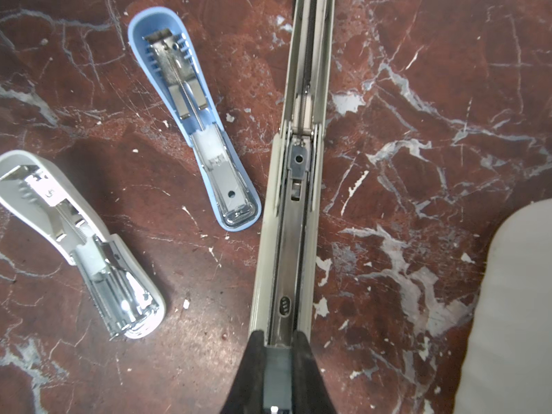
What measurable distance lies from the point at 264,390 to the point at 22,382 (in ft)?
0.516

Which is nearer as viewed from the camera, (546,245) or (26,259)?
(546,245)

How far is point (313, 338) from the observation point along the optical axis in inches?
5.55

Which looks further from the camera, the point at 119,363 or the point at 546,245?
the point at 119,363

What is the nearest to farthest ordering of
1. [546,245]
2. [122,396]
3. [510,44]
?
[546,245]
[122,396]
[510,44]

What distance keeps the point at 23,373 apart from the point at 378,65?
288mm

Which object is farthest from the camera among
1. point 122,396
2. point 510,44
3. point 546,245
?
point 510,44

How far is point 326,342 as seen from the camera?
5.55 inches

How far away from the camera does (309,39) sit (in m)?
0.131

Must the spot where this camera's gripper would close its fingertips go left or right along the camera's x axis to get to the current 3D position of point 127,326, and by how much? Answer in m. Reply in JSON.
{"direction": "left", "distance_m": 0.079}

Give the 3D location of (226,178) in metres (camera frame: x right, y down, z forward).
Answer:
(-0.029, -0.015, 0.135)

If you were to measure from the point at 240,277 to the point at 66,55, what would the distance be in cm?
18.4

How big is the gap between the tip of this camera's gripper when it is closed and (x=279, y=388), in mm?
20

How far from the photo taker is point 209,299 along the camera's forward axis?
14.4 centimetres

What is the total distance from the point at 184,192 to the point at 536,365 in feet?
0.626

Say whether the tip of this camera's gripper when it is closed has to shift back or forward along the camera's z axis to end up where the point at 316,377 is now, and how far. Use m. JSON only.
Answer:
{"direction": "back", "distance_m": 0.026}

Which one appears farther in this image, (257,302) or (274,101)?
(274,101)

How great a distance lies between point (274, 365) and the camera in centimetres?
9.7

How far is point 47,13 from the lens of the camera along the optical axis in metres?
0.161

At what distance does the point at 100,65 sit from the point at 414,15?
0.710 feet

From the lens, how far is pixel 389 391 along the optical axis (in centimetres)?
13.8

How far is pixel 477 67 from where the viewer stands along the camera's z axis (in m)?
0.158

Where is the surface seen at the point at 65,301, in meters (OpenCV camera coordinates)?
(-0.131, 0.055, 0.144)

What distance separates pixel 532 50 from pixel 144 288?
289mm

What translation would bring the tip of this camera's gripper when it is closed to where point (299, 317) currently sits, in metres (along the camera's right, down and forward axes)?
(0.013, 0.000, 0.021)

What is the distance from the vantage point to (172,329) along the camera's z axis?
142 millimetres

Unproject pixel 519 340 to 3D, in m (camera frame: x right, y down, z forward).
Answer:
(0.113, 0.058, 0.108)
